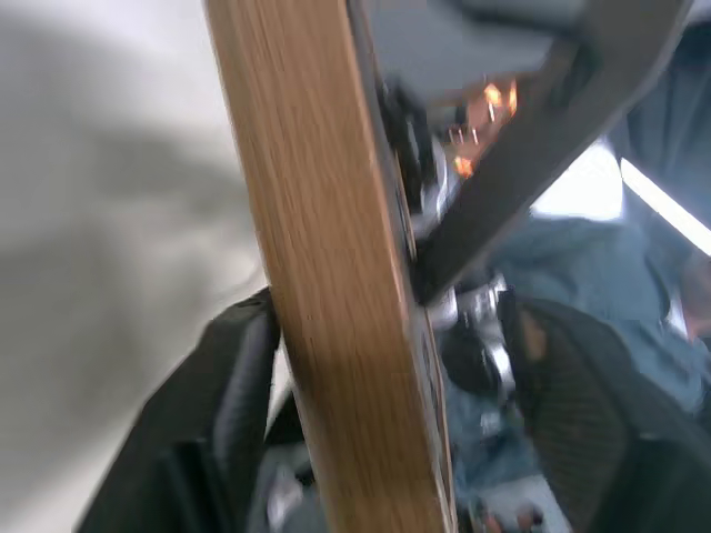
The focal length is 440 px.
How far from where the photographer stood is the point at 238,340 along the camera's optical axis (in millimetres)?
79

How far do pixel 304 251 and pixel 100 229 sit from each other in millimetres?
147

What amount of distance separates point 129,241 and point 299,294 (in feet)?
0.511

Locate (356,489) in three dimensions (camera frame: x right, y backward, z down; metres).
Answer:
(0.000, -0.088, 0.045)

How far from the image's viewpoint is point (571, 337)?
7.5 centimetres

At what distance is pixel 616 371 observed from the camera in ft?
0.217

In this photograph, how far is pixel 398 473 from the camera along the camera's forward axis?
8.6 cm

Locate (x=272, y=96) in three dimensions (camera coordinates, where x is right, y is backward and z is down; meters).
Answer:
(-0.016, -0.083, -0.033)

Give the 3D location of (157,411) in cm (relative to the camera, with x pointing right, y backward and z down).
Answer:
(-3.0, -6.6, 2.2)

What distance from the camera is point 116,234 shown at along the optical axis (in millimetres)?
198

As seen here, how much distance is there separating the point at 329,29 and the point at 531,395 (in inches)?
3.08

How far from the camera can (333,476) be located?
0.089m

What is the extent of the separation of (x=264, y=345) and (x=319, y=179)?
1.38 inches

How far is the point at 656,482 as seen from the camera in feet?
0.200

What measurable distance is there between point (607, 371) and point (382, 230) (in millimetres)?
43

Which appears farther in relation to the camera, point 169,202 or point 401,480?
point 169,202

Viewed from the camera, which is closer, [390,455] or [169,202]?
[390,455]

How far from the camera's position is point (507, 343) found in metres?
0.097

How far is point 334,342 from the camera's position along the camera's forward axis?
0.084m

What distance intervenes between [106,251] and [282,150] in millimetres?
143
